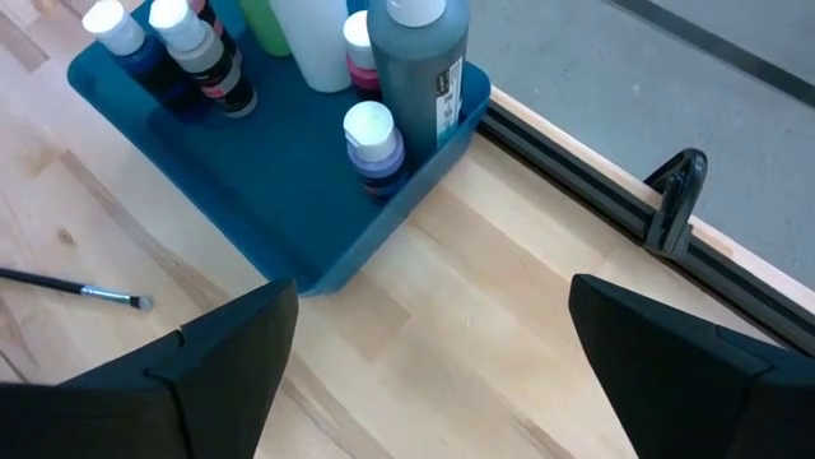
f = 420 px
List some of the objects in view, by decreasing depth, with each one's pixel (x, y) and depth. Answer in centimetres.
blue plastic tray: [280, 181]; 32.8 cm
paintbrush: [140, 302]; 30.0 cm
white bottle: [312, 29]; 28.1 cm
small paint bottle: [141, 55]; 28.1 cm
black plastic clip: [680, 181]; 27.0 cm
small paint bottle: [191, 41]; 26.8 cm
small paint bottle: [361, 63]; 25.3 cm
small paint bottle: [376, 148]; 22.4 cm
large dark paint bottle: [419, 46]; 19.0 cm

